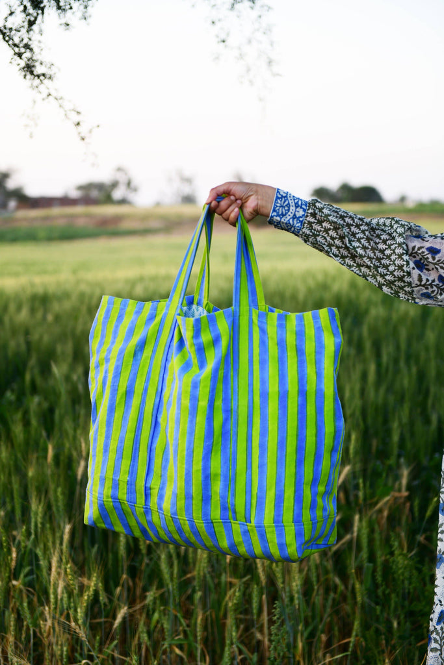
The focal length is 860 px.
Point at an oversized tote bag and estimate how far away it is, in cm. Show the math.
Location: (215, 416)
Endpoints: (204, 209), (247, 554)
Size in the image = √((247 − 204)² + (554 − 209)²) = 348 px
True size ≈ 66.4 cm
Depth = focal length × true size ÷ size in the image = 860 × 66.4 ÷ 348 = 164.1 cm
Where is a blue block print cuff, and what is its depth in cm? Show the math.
Location: (287, 212)
Endpoints: (283, 189), (295, 234)
Size in the image = √((295 − 283)² + (234 − 189)²) = 47 px
True size ≈ 9.3 cm
Depth = focal length × true size ÷ size in the image = 860 × 9.3 ÷ 47 = 170.2 cm
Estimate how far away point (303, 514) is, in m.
1.60
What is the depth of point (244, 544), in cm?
160.8
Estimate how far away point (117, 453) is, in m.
1.69
